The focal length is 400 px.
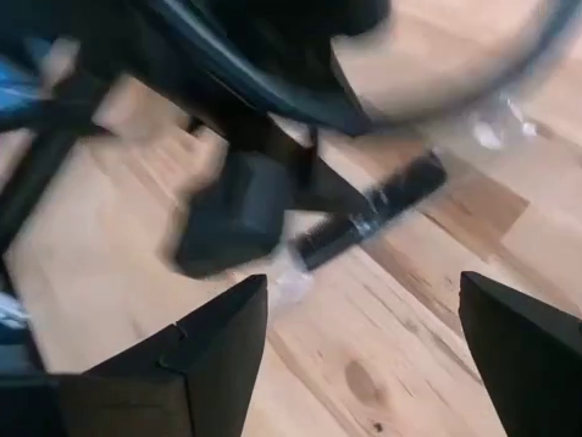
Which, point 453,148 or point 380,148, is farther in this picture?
point 380,148

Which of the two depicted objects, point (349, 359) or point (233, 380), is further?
point (349, 359)

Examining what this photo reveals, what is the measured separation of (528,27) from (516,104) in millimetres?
55

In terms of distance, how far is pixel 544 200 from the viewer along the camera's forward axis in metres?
0.215

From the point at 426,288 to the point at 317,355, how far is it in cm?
8.9

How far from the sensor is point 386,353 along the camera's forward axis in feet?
0.810

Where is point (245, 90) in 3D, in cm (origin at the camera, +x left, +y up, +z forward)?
(1.7, 5.0, 15.8)

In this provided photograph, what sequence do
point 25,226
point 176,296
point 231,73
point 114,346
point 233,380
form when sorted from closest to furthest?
point 233,380 → point 231,73 → point 176,296 → point 114,346 → point 25,226

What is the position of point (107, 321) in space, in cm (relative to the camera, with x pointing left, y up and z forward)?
(17.6, -10.0, 40.2)

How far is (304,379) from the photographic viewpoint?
0.274 metres

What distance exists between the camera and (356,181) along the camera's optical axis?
28.6cm

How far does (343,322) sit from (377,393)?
0.049 m

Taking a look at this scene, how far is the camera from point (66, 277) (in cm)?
45.6

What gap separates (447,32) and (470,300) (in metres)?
0.246

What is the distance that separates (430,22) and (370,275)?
0.191m

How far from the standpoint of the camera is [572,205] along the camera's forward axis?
20.7cm

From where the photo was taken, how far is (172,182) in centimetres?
39.7

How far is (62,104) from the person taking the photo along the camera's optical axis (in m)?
0.478

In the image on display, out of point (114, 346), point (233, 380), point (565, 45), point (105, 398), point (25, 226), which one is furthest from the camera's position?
point (25, 226)

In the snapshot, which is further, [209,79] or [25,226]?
[25,226]

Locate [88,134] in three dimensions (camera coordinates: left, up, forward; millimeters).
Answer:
(243, 101, 503)

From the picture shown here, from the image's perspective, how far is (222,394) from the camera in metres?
0.074
